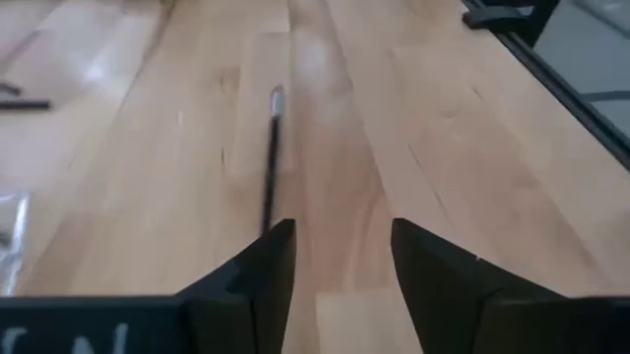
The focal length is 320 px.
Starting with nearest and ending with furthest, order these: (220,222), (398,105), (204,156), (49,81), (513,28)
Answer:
(220,222)
(204,156)
(398,105)
(49,81)
(513,28)

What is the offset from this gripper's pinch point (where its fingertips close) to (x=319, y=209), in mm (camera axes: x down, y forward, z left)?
(-2, 70, 9)

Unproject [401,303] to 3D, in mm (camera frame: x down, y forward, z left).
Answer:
(56, 145, -38)

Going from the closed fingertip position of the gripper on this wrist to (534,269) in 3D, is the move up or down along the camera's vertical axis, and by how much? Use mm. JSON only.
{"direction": "down", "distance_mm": 25}

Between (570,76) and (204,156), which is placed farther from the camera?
(570,76)

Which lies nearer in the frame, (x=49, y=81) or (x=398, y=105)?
(x=398, y=105)

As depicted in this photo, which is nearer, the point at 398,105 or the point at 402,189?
the point at 402,189

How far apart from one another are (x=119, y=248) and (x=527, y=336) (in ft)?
0.60

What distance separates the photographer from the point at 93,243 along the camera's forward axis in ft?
0.56

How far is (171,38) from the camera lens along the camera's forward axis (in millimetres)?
318

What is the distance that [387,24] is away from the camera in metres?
0.33

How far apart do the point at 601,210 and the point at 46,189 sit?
32.5 cm

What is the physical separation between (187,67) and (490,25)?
0.29m

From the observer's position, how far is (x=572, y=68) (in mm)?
1704

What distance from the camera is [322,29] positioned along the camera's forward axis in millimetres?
320

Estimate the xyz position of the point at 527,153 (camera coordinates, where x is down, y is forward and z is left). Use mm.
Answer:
(-17, 203, -134)

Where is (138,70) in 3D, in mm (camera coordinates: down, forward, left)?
(-98, 281, 159)

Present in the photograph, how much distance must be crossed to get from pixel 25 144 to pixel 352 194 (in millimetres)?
232

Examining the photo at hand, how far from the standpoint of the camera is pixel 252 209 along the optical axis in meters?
0.18

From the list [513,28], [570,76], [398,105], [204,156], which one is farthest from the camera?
[570,76]

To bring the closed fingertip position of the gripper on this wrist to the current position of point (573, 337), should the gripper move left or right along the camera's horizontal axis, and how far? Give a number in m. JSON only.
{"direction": "right", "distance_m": 0.022}

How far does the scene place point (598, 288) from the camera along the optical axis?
146 millimetres

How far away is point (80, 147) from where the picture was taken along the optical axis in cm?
21.9

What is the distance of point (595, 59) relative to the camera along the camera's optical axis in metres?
1.76

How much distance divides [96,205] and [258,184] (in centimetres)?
9.5

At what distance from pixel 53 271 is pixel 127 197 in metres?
0.05

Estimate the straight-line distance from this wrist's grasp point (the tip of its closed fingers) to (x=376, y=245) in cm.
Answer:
6.0
